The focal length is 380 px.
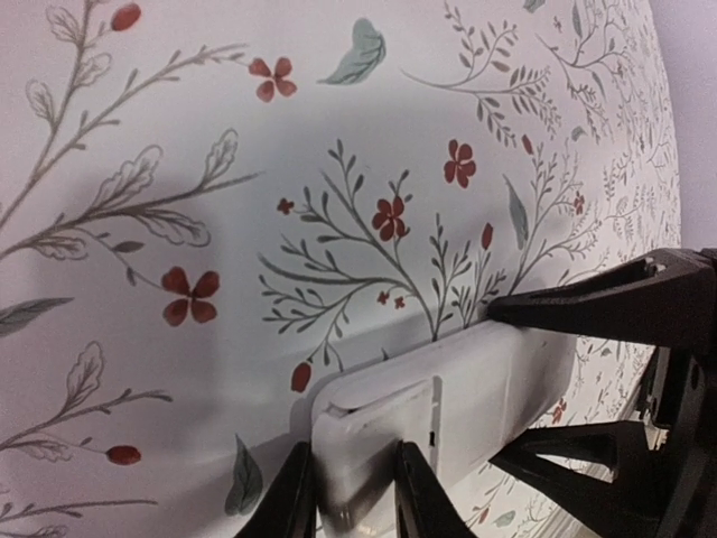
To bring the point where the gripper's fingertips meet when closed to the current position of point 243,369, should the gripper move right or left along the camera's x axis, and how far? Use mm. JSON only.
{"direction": "left", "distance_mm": 27}

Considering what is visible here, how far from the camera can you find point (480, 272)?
13.3 centimetres

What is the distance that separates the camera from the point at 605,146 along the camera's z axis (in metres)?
0.21

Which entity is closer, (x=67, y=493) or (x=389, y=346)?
(x=67, y=493)

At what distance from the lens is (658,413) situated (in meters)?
0.12

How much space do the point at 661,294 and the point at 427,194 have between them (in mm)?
76

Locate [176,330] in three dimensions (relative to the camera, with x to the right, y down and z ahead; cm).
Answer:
(-3.9, 1.5, 7.7)

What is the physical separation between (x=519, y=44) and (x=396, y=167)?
0.10 meters

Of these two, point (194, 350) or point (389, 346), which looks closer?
point (194, 350)

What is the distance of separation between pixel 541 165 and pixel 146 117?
0.15 m

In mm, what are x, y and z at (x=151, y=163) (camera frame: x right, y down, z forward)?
(-42, -21, 70)

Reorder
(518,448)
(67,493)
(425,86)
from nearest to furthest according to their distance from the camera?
1. (67,493)
2. (425,86)
3. (518,448)

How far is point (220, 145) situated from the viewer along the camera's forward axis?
7.8cm

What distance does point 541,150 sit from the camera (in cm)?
15.4

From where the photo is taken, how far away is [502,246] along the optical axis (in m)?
0.14

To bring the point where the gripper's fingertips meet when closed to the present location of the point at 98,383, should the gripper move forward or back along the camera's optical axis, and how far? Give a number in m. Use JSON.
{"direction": "back", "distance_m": 0.026}

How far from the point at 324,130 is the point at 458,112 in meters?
0.05

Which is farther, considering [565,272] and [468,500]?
[565,272]

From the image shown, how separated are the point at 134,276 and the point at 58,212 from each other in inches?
0.84

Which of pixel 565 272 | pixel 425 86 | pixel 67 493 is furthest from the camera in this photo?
pixel 565 272

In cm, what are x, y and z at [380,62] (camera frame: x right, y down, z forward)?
(0.7, -5.8, 10.0)

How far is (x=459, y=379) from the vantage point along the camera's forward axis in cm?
10.4

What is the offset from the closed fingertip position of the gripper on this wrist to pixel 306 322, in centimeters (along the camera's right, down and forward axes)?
(-1.3, -3.8, 0.2)

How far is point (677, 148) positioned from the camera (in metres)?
0.41

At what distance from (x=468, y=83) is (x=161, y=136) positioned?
0.340 feet

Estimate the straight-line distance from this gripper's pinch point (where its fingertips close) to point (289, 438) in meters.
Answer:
0.02

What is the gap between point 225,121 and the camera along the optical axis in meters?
0.08
